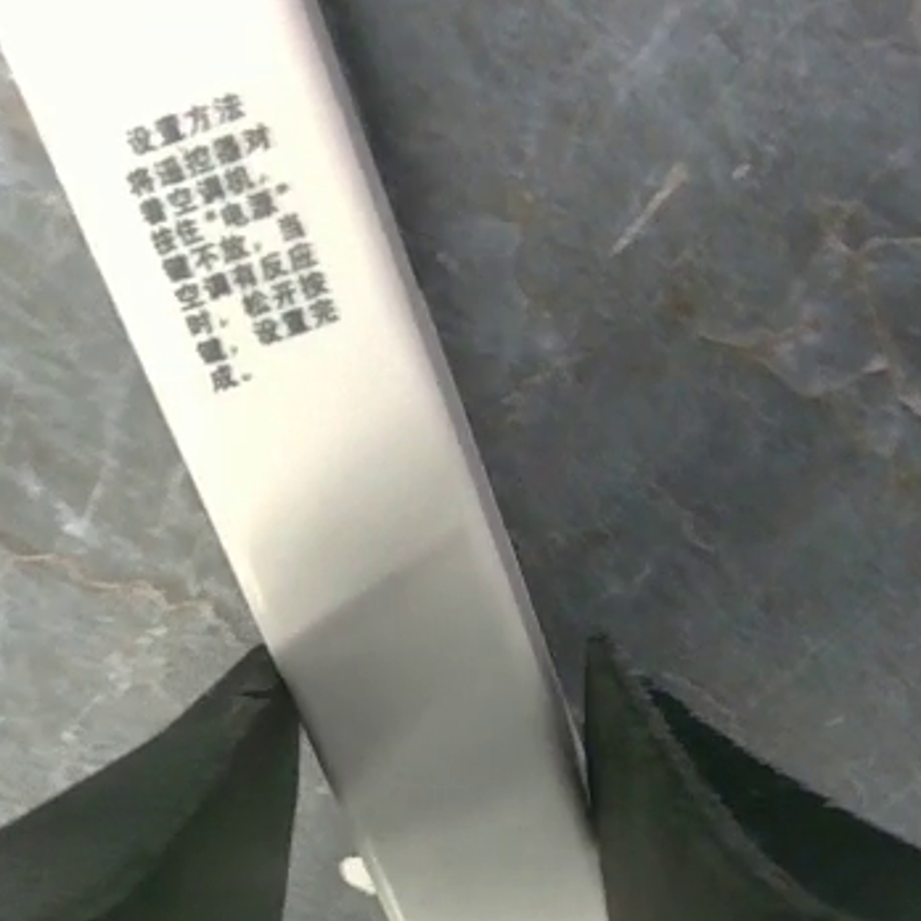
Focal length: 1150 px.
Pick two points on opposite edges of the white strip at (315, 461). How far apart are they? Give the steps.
Real size ≈ 2.9 cm
Edges: (208, 509), (453, 402)
Apparent size = sqrt((453 - 208)^2 + (509 - 402)^2) = 267 px
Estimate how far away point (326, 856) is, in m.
0.170
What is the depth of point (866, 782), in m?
0.165
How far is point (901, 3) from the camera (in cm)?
12.9
